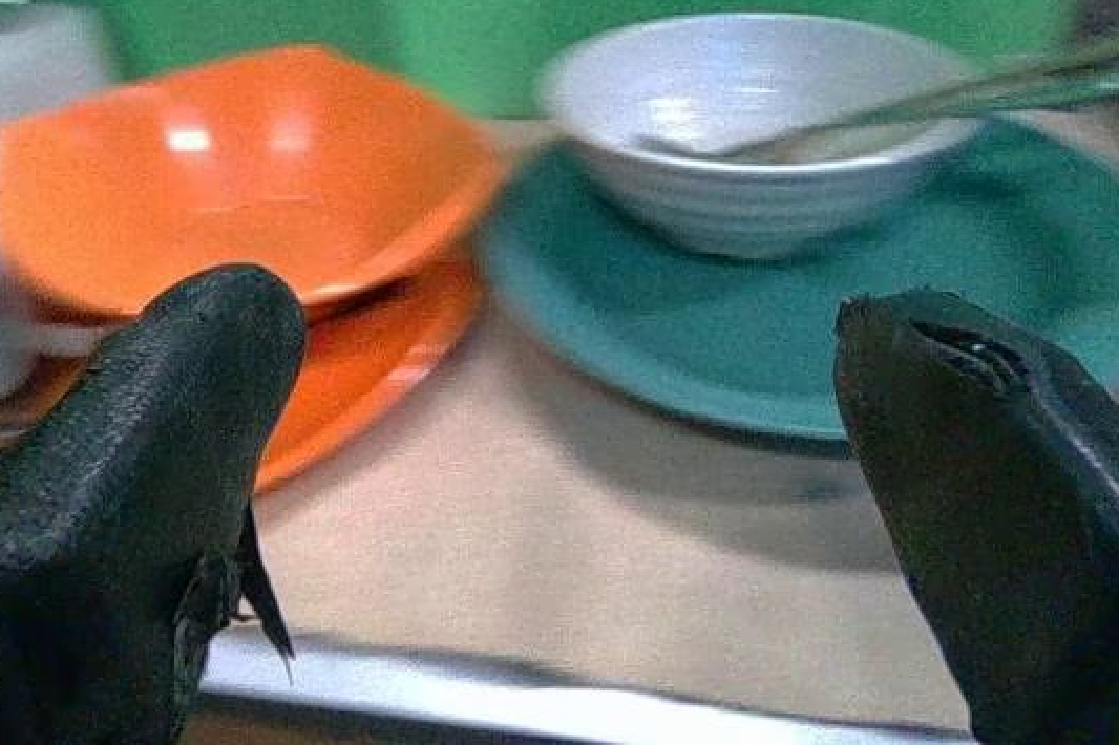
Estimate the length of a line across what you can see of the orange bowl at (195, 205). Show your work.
True size ≈ 17.1 cm
Edges: (5, 258), (474, 128)
Size in the image = √((474 − 5)² + (258 − 128)²) = 487 px
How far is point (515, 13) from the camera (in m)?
0.434
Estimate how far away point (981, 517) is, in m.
0.073
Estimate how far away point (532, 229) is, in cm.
32.1
